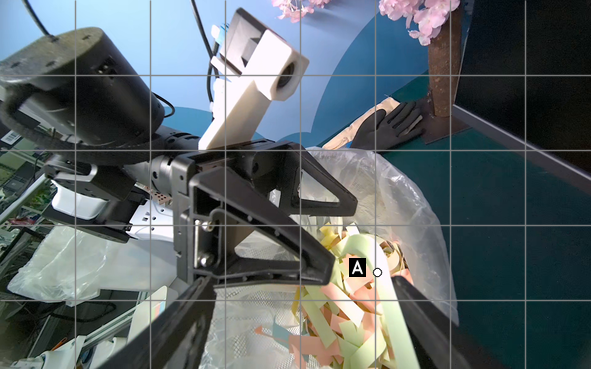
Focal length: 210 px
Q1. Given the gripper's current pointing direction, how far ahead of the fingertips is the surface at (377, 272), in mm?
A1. Around 7 mm

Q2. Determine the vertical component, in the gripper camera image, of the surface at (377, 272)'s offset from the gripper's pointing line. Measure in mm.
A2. Up 3 mm

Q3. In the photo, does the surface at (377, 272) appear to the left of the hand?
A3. Nope

